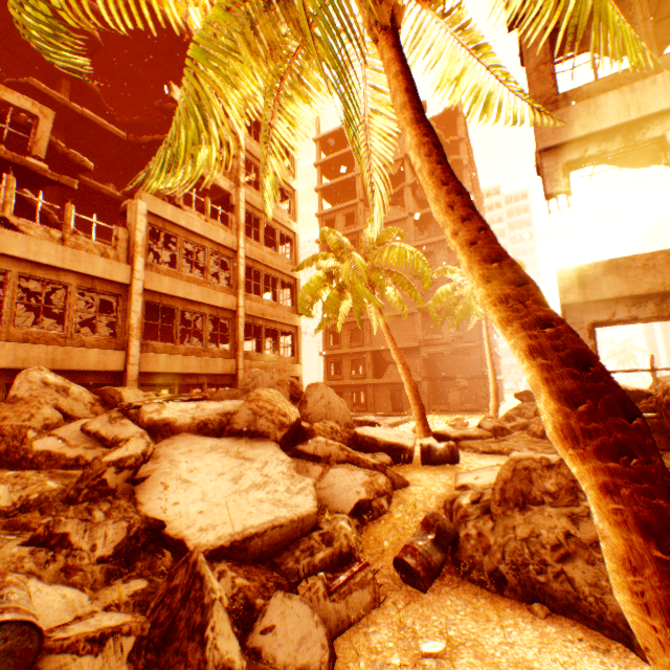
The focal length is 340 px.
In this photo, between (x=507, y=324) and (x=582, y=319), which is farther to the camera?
(x=582, y=319)

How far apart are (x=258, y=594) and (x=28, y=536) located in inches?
106

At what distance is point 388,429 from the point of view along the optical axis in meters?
9.81

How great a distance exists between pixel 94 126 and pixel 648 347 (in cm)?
9092

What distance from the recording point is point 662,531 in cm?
111

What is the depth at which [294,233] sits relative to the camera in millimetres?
21312

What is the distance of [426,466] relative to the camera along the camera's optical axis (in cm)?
816

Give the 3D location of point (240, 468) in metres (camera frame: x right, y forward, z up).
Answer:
(-1.79, 6.32, -2.52)

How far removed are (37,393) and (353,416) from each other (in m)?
18.2

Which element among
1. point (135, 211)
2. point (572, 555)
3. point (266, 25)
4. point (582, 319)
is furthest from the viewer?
point (135, 211)

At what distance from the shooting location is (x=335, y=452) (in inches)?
291

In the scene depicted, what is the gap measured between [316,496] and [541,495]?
331cm

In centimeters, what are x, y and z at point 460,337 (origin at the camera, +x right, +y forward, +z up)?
(1065, 2853, -22)

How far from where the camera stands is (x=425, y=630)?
3734 millimetres

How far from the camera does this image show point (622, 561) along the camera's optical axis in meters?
1.20

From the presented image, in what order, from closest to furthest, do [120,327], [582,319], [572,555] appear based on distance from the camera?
[572,555]
[582,319]
[120,327]

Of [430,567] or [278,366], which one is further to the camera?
[278,366]

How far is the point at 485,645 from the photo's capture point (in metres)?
3.44

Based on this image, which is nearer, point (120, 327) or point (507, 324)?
point (507, 324)

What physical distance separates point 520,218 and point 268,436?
259ft

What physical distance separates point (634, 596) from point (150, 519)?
16.5 ft

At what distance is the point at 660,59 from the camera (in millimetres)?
5707

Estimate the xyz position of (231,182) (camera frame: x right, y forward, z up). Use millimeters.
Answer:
(-5185, 16844, 7659)
